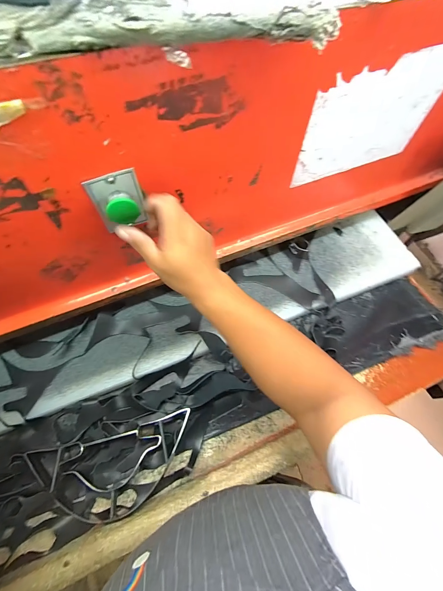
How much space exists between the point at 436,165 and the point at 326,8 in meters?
0.567

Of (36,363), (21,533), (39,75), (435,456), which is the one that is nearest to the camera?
(39,75)

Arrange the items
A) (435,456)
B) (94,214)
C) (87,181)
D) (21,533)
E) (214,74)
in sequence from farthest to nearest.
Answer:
(21,533), (94,214), (87,181), (214,74), (435,456)

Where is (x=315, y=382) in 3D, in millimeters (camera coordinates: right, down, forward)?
(106, 99, 300)

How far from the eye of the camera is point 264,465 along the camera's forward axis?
41.5cm

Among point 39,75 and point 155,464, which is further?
point 155,464

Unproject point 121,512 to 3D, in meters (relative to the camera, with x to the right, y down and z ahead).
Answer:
(-0.150, 0.325, 0.398)

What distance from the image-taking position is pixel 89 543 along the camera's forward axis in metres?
0.369

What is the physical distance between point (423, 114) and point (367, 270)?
0.289m

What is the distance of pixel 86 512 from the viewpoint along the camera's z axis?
40.5cm

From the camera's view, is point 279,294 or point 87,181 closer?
point 87,181

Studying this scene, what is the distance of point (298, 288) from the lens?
574 mm

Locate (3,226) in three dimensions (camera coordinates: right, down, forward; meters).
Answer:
(-0.262, -0.083, 0.319)

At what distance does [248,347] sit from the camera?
0.318 metres

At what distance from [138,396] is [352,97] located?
0.567 m

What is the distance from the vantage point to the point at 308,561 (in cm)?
19.4

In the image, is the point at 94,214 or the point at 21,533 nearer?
the point at 94,214

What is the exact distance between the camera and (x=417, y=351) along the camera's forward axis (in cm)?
53.7

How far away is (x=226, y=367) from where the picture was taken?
0.520 meters

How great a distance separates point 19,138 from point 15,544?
54.2cm

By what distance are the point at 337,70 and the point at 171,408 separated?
1.817ft

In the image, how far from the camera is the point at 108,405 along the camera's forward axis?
1.569 ft

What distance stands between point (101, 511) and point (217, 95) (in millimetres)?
594
